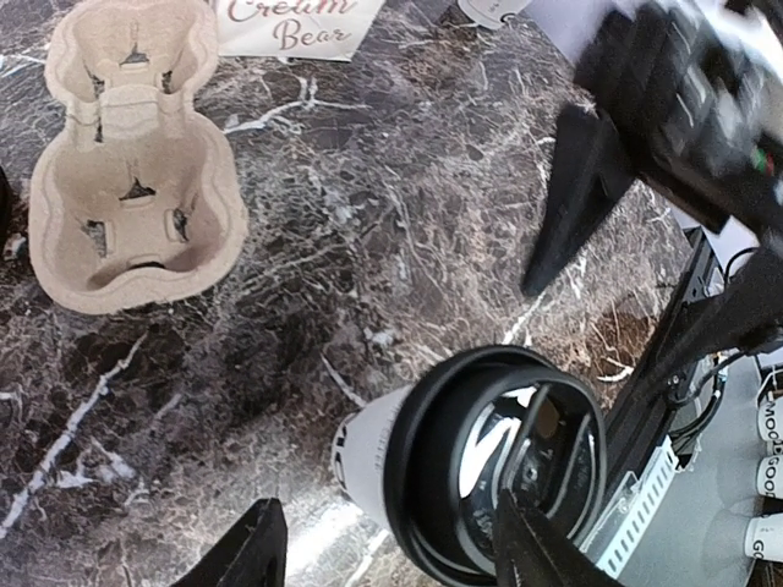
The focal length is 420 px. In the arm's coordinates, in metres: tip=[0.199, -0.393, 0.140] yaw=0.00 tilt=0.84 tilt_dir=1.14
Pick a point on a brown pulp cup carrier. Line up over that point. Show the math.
Brown pulp cup carrier: pixel (140, 214)
Where the gripper would land: (287, 470)
Offset right in the picture: about -0.094 m
Offset up in the picture: about 0.130 m
Picture right, in the arm's axes = (cos(yaw), sin(yaw)) = (cos(0.00), sin(0.00)) = (1.000, 0.000)
Picture up, in the arm's axes = (-sin(yaw), cos(yaw)) = (0.000, 1.000)
Move = offset right * picture right + offset up * picture up = -0.094 * (1.000, 0.000) + 0.130 * (0.000, 1.000) = (-0.094, 0.130) m
Target = tip + move = (0.199, -0.393) + (-0.094, 0.130) = (0.105, -0.263) m
Distance to move = sqrt((-0.094)^2 + 0.130^2) = 0.160 m
Lined up to begin with (within 0.02 m)? 0.160 >= 0.02, so no
